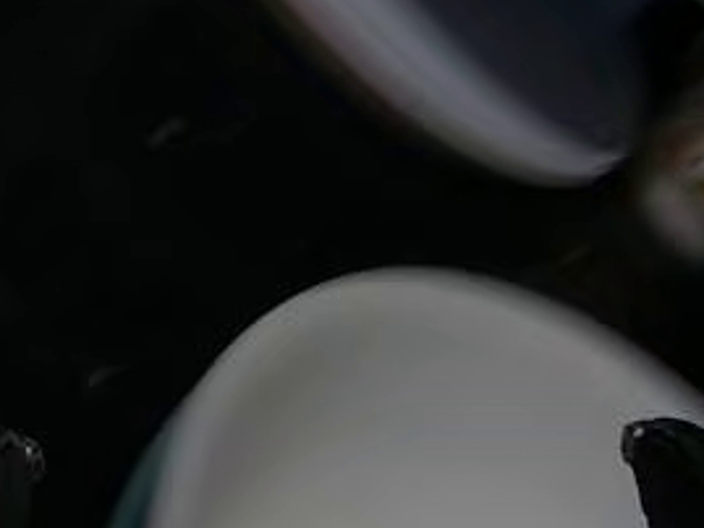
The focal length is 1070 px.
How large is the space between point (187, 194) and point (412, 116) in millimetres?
107

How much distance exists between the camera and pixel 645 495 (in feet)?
0.345

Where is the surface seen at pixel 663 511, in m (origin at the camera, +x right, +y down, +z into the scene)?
(0.029, 0.023, 0.101)

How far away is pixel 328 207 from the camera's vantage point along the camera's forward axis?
31.8 cm

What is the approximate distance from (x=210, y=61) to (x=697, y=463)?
24.8cm

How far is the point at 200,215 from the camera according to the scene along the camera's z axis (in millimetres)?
279

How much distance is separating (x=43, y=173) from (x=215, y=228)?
4.8 centimetres

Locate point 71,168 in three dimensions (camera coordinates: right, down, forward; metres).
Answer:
(-0.069, -0.024, 0.259)

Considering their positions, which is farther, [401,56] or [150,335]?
[401,56]

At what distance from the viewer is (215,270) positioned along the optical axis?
26.9cm

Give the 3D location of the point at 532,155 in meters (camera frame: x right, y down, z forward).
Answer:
(0.063, -0.038, 0.384)

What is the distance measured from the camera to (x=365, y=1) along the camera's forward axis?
0.355 meters

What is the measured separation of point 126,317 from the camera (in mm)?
239

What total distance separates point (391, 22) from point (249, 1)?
4.7cm

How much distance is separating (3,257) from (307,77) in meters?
0.146

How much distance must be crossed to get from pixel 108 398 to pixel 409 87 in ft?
0.573

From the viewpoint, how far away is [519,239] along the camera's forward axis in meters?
0.378

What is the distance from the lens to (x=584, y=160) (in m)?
0.408

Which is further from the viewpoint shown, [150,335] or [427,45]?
[427,45]

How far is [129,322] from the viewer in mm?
238
